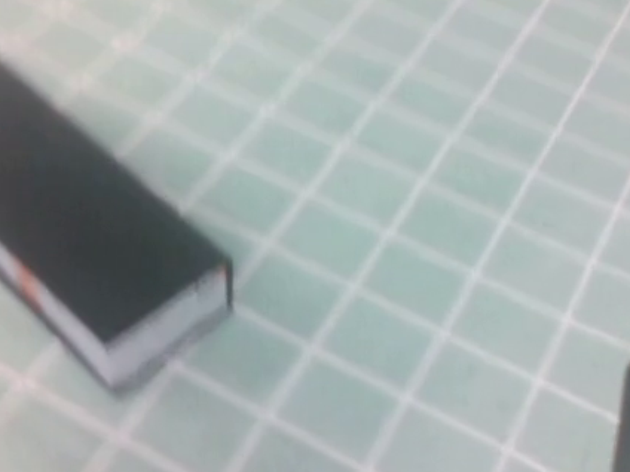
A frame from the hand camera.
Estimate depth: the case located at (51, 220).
39.9 cm from the camera.

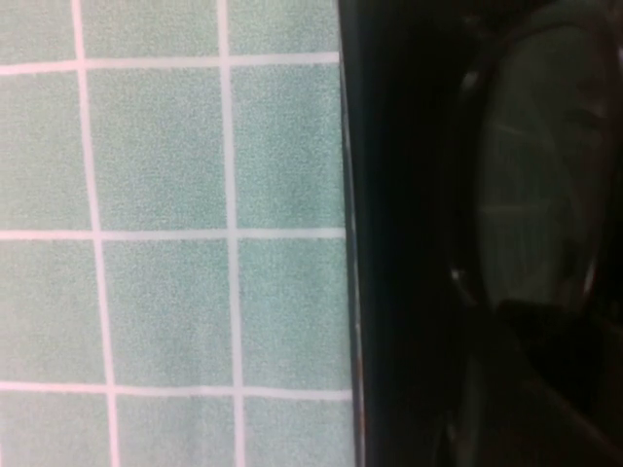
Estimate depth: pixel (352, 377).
17.0 cm from the camera.

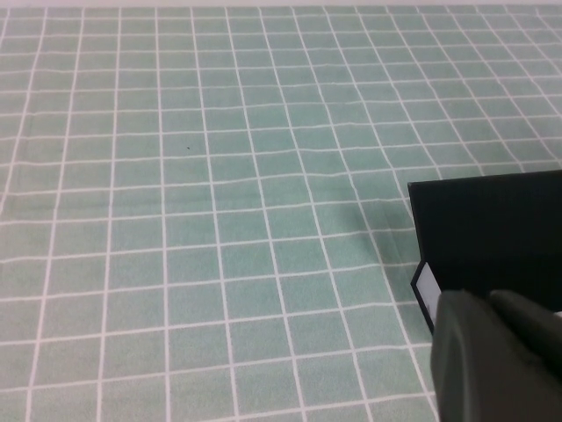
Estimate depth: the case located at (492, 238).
44.7 cm from the camera.

